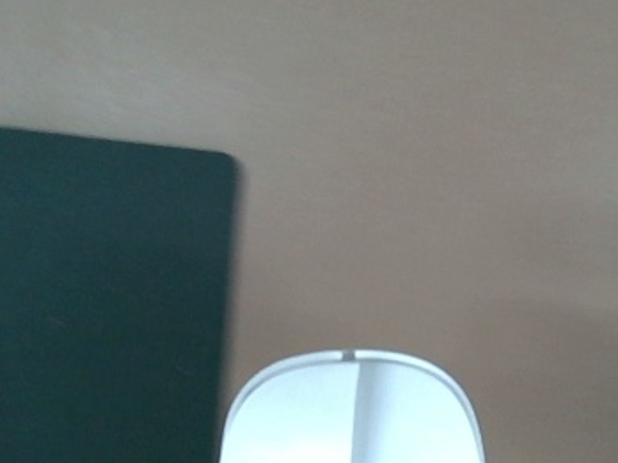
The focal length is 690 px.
Operator: Calculate the distance from the point at x=86, y=43 to the point at x=70, y=203. Answer in centimeters. Just the number.
Robot: 7.4
Operator: Tell me how far into the scene the point at x=503, y=155 sits, measured from the camera. Answer in centimeters. Just the number.
Robot: 30.2
Operator: Guess how far the point at x=86, y=43 is from the lens. Answer in centimeters. Just the number.
Robot: 33.6
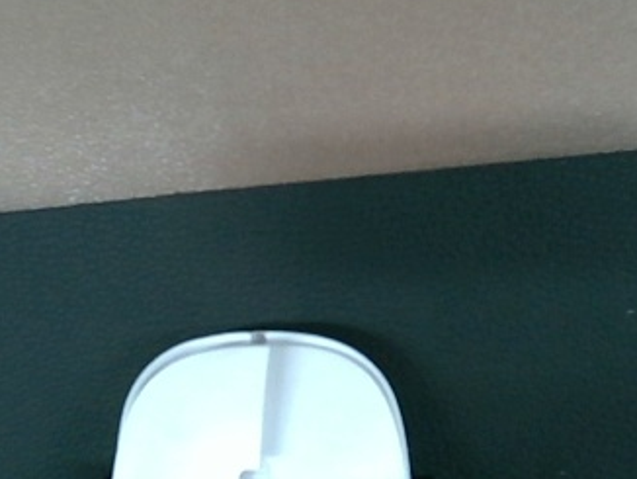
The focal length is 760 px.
Operator: Calculate the distance from the white mouse at x=264, y=438 to the point at x=534, y=30. Answer in centimeters. Just the number.
Robot: 9.8
Operator: Tell me how far into the scene the point at x=8, y=366 sits, measured from the camera. Answer in centimeters. Just the number.
Robot: 16.3
Operator: Guess how far the white mouse at x=264, y=438 is from the lens. Answer in centimeters. Just the number.
Robot: 14.4
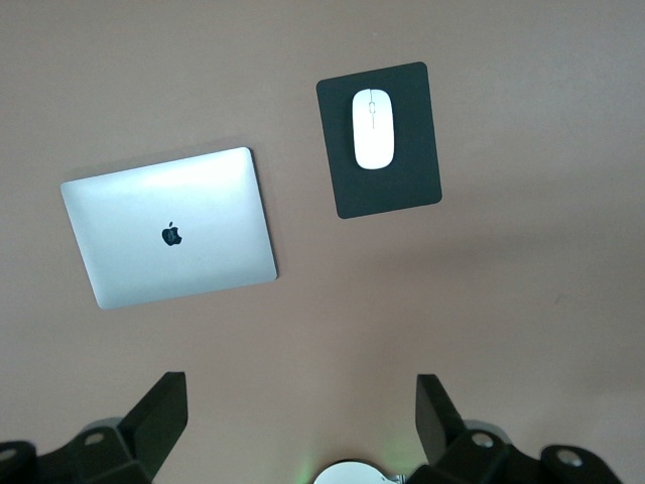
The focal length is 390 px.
Operator: Calculate the distance from the laptop at x=171, y=237 to the point at x=137, y=426. Answer in centimeters. Just the number.
Robot: 54.5
Operator: Tell me how far into the scene the laptop at x=171, y=237 sits, measured from the camera. Answer in centimeters. Just the number.
Robot: 62.1
Operator: Guess how far the point at x=229, y=438 is from the lens. Answer in centimeters. Just the number.
Robot: 70.7
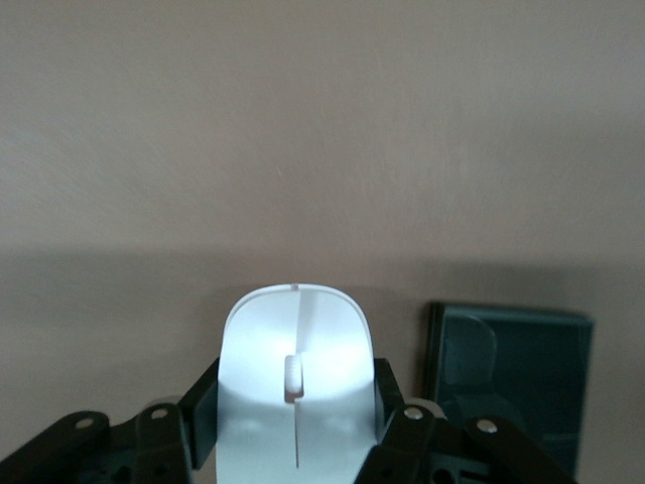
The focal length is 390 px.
Operator: Calculate the distance from the point at x=608, y=233 to the phone at x=509, y=382. Answer in centimeters. Just the number.
Robot: 8.5
Operator: Tell me how far into the scene the phone at x=509, y=382 sits, measured from the camera. Answer in centimeters. Just the number.
Robot: 16.5
Operator: Guess how far the white mouse at x=294, y=394 is from the lens. Answer in centimeters. Just the number.
Robot: 13.7
